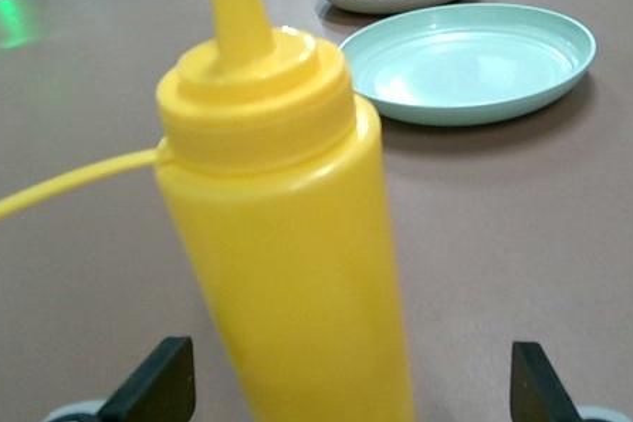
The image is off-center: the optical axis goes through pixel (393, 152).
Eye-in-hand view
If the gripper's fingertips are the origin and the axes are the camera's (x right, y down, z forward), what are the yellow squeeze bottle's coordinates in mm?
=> (-11, -57, -69)
